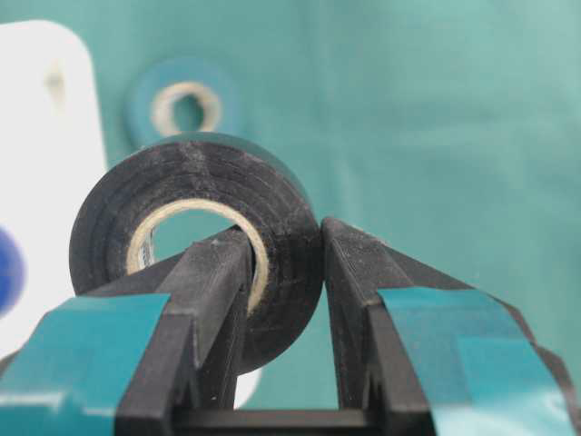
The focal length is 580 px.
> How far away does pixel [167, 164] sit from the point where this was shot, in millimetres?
140 mm
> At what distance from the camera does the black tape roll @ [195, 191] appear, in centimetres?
14.2 cm
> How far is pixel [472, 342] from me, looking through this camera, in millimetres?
86 mm
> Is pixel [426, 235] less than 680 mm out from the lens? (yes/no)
yes
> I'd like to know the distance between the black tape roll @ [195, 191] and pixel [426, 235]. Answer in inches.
10.9 in
